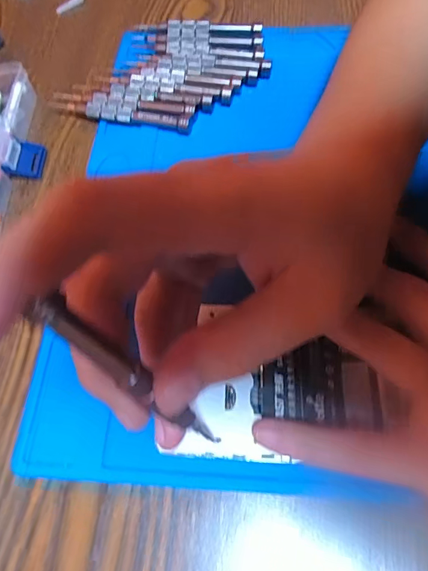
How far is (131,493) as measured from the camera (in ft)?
0.588

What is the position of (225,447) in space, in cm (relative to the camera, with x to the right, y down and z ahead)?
(0.5, 7.0, 17.9)

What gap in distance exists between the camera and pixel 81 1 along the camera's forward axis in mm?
344

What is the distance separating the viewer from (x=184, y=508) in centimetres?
17.6

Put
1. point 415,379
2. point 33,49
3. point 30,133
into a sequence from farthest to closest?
point 33,49
point 30,133
point 415,379

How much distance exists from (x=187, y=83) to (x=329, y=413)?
234 mm

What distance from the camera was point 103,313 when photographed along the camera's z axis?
0.115 metres

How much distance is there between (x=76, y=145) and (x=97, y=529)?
22.9 centimetres

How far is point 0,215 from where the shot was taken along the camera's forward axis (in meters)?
0.246

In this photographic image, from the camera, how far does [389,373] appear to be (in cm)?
16.6

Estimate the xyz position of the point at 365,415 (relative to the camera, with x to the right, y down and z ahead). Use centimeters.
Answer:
(6.7, 5.7, 18.1)

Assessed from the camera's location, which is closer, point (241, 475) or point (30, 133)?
point (241, 475)

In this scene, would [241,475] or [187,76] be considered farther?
[187,76]

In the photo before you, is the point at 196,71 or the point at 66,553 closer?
the point at 66,553

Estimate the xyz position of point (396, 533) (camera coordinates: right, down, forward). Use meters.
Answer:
(0.074, 0.100, 0.168)

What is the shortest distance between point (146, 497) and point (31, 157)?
0.216 metres

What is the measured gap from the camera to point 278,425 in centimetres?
17.0

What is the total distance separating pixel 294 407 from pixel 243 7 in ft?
1.076

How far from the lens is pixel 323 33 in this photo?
0.301 metres

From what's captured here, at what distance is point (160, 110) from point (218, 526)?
0.798 ft

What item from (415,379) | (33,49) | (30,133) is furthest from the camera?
(33,49)

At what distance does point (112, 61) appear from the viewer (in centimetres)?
29.7

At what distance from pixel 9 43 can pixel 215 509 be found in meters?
0.385
